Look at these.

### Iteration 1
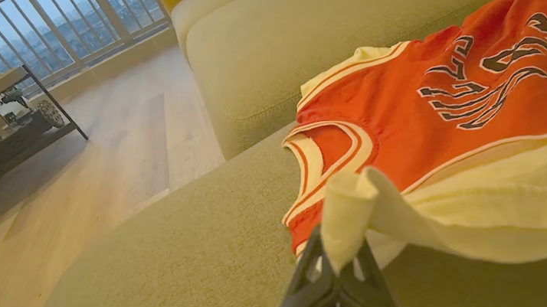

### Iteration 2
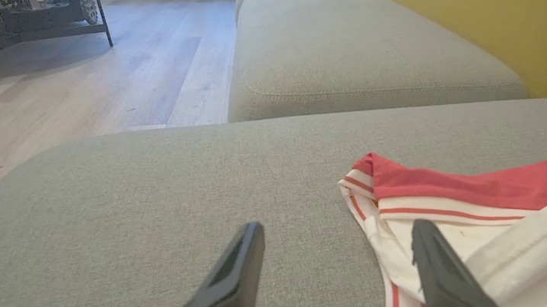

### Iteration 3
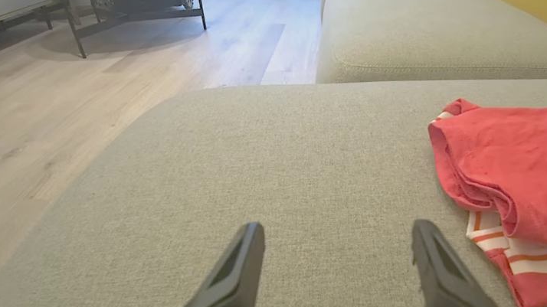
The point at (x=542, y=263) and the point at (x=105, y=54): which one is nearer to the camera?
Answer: the point at (x=542, y=263)
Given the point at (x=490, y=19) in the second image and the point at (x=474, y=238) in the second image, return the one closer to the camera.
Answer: the point at (x=474, y=238) in the second image
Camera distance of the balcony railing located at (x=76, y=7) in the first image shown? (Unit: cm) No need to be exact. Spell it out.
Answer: three hundred sixty-three centimetres
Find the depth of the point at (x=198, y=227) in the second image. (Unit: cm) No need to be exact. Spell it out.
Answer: twenty-nine centimetres
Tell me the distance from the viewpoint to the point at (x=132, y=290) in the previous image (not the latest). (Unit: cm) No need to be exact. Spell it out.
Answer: twenty-four centimetres
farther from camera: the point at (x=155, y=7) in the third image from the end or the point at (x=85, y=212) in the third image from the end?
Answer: the point at (x=155, y=7) in the third image from the end
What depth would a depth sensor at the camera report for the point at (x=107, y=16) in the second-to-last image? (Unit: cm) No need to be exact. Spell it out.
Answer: three hundred two centimetres
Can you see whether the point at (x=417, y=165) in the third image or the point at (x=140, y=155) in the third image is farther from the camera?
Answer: the point at (x=140, y=155) in the third image
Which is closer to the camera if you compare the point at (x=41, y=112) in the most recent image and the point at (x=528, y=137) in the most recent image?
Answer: the point at (x=528, y=137) in the most recent image
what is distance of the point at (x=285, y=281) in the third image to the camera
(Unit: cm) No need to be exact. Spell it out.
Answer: twenty-three centimetres
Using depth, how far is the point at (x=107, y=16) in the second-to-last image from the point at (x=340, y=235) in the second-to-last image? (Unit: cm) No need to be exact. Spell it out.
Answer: three hundred nineteen centimetres
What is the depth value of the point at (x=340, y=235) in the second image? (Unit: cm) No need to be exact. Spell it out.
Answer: twenty-six centimetres
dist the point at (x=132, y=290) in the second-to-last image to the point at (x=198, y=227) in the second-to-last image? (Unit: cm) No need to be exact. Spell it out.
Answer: six centimetres
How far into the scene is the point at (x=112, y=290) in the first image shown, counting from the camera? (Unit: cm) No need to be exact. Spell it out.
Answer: thirty-three centimetres
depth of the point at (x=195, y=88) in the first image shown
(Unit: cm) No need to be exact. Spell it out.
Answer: two hundred twenty centimetres
